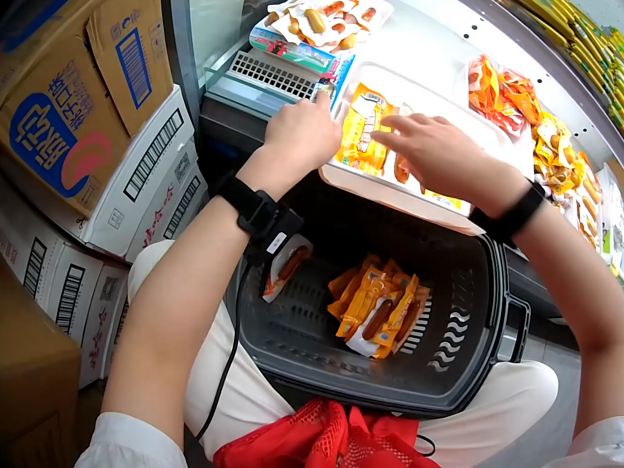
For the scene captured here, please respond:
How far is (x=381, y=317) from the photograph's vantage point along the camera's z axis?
0.65 meters

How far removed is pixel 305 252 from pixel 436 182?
1.672ft

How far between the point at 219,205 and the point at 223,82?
1.263 ft

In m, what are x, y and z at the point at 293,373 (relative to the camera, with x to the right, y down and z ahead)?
(-0.033, 0.195, 0.366)

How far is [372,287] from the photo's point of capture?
26.19 inches

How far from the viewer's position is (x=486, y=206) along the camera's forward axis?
21.5cm

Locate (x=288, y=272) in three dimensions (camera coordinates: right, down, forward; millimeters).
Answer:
(-61, 96, 715)

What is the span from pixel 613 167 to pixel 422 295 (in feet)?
3.49

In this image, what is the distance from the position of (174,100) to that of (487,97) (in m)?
0.63

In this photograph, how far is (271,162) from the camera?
243 mm

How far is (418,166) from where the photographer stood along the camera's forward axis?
0.26 m

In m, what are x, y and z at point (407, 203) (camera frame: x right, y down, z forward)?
(0.130, -0.043, 0.372)

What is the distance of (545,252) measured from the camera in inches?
6.78

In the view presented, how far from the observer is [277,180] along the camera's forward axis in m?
0.24

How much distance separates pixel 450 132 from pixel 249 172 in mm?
198

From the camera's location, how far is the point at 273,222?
27.4cm

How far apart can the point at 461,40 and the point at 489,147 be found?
0.59 meters

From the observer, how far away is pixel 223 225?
219 mm
